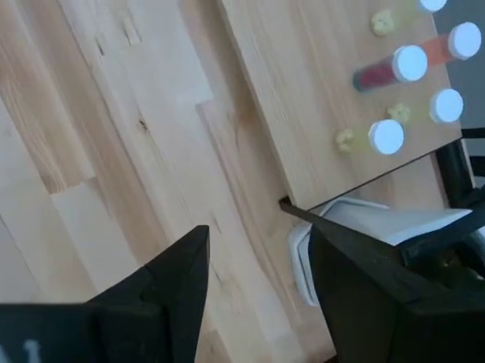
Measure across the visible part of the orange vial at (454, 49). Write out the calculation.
Actual span ≈ 2.2 cm
Edge pixels: (447, 34), (459, 58)
Apparent span = √((459 − 447)² + (58 − 34)²) = 27 px
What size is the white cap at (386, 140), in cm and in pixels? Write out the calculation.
Actual span ≈ 2.6 cm
Edge pixels: (386, 120), (386, 154)
Apparent span = 154 − 120 = 34 px
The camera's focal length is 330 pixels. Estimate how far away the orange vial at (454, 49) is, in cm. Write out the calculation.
Distance = focal length × actual span ÷ apparent span = 330 × 2.2 ÷ 27 = 26.9 cm
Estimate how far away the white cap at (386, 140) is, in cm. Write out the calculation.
Distance = focal length × actual span ÷ apparent span = 330 × 2.6 ÷ 34 = 25.2 cm
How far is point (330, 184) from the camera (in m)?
0.309
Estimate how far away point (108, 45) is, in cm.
29.5
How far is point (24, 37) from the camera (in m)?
0.279
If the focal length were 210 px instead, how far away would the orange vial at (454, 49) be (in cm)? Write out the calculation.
Distance = focal length × actual span ÷ apparent span = 210 × 2.2 ÷ 27 = 17.1 cm
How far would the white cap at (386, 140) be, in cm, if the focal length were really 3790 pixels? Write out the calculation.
Distance = focal length × actual span ÷ apparent span = 3790 × 2.6 ÷ 34 = 289.8 cm
